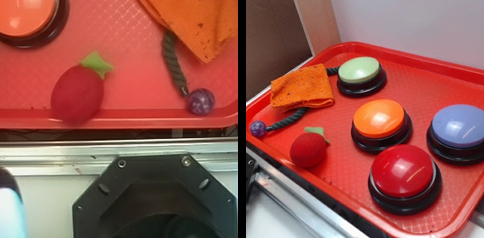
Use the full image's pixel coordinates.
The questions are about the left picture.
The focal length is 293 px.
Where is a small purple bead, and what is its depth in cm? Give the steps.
Location: (201, 100)
Edges: (187, 102), (214, 102)
Apparent span = 214 - 187 = 27 px
Real span ~ 2.6 cm
Distance = focal length * real span / apparent span = 293 * 2.6 / 27 = 28.2 cm
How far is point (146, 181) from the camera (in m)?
0.260
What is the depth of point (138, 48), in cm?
29.5
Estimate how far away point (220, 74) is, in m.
0.301
